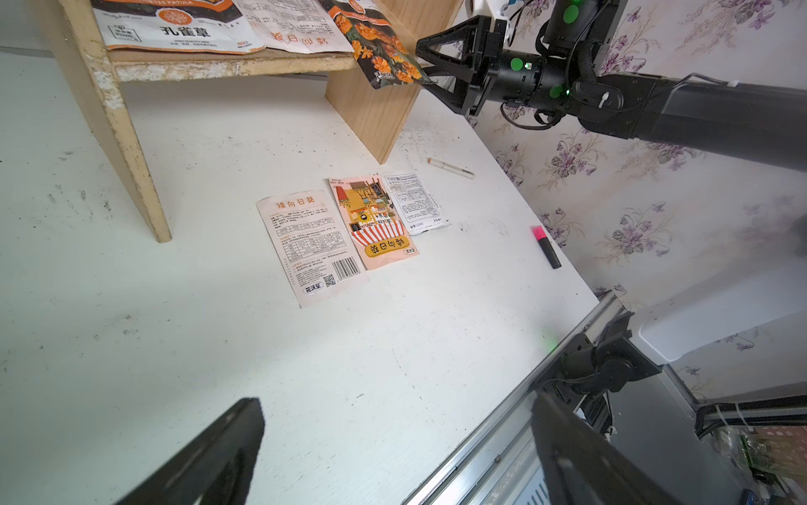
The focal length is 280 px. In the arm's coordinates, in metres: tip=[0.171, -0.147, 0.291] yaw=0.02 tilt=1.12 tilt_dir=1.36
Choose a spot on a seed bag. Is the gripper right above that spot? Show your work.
Seed bag: pixel (379, 48)
Spot straight below the gripper: (288, 440)
Gap right in the image ≈ 0.003 m
Gap up in the image ≈ 0.380 m
Image right, in the arm's axes = (cos(yaw), sin(yaw)) = (cos(0.02), sin(0.02)) = (1.000, 0.020)
Image up, in the arm's axes = (-sin(yaw), cos(yaw)) = (-0.020, 1.000)
Move = gap right × image right + gap up × image up = 0.003 × (1.000, 0.020) + 0.380 × (-0.020, 1.000) = (-0.005, 0.380) m
Target = tip + move = (0.171, -0.147) + (-0.005, 0.380) = (0.166, 0.233) m
Distance to move = √((-0.005)² + 0.380²) = 0.380 m
Lined up (within 0.02 m)? 0.380 ≥ 0.02, so no
